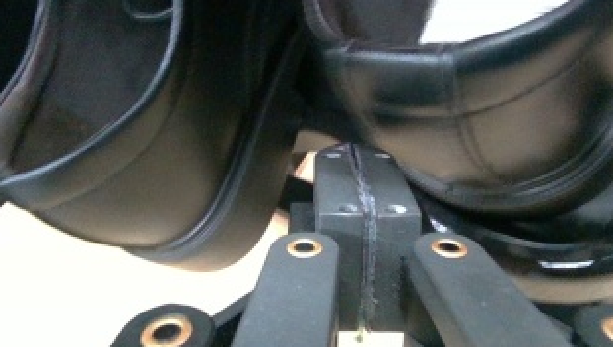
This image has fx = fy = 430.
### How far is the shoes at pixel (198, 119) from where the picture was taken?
It's 148mm away.

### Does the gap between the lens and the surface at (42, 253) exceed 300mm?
yes

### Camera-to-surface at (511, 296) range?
Depth: 60mm.

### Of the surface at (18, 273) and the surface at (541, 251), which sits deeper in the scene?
The surface at (18, 273).

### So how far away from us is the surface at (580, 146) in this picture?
106mm, roughly.

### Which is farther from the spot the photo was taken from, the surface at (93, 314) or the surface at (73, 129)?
That's the surface at (93, 314).

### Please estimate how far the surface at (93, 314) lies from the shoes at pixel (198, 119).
It comes to 263mm.

